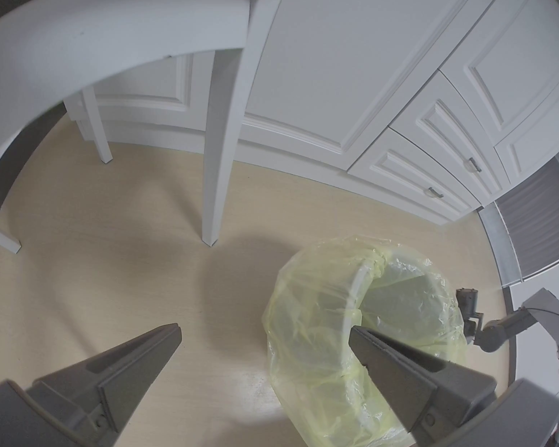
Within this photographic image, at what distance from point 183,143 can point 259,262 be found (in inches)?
14.61

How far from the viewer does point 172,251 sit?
0.341 m

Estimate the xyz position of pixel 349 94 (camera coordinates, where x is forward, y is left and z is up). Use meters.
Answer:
(0.342, -0.150, 0.272)

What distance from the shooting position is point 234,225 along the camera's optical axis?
1.390ft

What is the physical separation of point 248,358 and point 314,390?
216mm

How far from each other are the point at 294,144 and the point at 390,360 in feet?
1.578

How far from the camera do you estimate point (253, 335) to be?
32.3 cm

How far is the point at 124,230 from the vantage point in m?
0.318

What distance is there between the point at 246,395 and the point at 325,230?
440 millimetres

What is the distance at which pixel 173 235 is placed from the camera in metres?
0.356

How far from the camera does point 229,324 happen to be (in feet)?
1.040

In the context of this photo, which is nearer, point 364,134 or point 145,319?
point 145,319

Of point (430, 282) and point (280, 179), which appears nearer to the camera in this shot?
point (430, 282)

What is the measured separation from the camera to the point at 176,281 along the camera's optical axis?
0.318 m

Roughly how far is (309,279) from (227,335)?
9.07 inches

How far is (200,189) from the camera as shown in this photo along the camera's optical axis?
43.3cm

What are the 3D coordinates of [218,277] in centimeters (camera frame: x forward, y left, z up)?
(35.2, 12.3, -10.8)

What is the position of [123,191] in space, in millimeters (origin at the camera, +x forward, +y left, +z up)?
(352, 364, 82)

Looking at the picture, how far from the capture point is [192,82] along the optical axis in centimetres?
30.1

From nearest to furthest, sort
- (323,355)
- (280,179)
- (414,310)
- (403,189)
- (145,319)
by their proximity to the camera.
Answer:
(323,355), (414,310), (145,319), (280,179), (403,189)

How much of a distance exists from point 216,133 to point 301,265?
0.162 metres

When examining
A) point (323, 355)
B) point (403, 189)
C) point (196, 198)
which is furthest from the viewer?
point (403, 189)
